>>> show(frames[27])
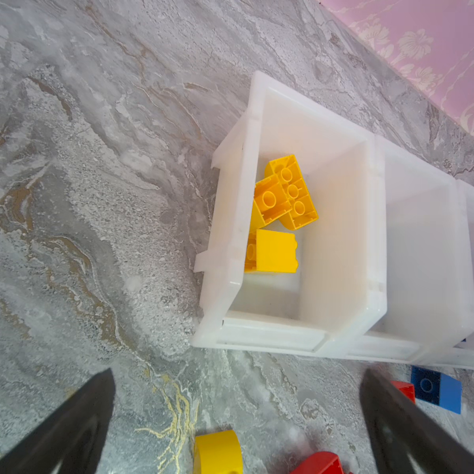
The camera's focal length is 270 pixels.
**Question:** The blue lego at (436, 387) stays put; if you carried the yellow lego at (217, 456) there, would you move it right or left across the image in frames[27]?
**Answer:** right

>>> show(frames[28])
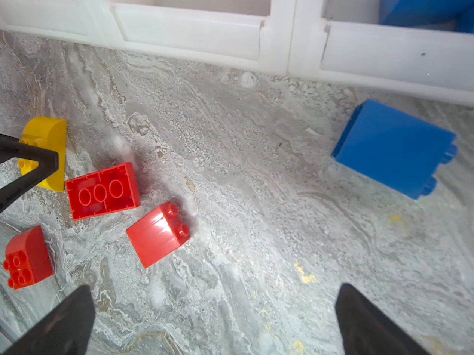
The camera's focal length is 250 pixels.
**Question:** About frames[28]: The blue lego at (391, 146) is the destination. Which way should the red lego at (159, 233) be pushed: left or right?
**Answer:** right

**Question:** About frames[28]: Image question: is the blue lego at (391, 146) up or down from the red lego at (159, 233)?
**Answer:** up

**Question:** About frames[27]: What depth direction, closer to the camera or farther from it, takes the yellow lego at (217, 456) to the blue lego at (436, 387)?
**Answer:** farther

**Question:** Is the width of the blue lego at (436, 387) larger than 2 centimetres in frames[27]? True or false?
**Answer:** true

